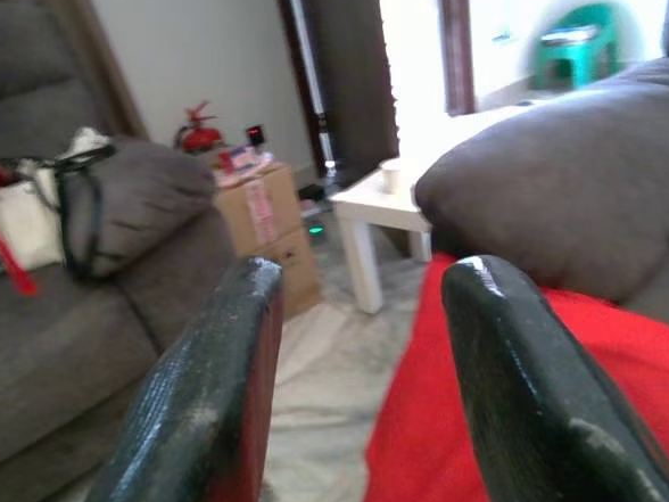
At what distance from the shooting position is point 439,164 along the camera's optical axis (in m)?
0.58

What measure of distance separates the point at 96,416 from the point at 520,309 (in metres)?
0.95

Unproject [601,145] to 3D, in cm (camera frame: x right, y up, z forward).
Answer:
(31.0, 12.3, 53.4)

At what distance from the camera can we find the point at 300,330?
121.5 cm

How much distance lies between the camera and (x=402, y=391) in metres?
0.54

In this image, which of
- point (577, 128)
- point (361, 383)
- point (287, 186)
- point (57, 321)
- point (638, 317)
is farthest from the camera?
point (287, 186)

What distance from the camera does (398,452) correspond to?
0.52 m

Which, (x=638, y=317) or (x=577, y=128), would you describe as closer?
(x=638, y=317)

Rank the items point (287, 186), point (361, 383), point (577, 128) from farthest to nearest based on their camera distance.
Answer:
1. point (287, 186)
2. point (361, 383)
3. point (577, 128)

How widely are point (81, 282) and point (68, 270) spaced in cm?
3.8

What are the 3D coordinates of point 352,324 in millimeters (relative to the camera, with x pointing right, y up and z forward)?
(46, -192, 1196)

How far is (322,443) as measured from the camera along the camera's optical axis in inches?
35.62

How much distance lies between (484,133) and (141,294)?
63.7cm

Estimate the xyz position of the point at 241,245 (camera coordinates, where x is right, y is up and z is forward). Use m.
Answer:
(-0.225, 0.013, 1.122)

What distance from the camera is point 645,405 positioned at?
36.6 cm

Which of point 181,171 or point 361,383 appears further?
point 361,383

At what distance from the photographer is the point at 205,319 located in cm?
7.1

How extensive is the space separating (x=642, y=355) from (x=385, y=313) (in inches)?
32.81

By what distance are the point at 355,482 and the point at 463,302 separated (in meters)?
0.84

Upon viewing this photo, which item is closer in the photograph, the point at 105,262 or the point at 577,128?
the point at 577,128

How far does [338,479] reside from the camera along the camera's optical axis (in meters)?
0.84

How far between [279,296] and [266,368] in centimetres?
2.0

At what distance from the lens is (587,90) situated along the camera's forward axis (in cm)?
72.7
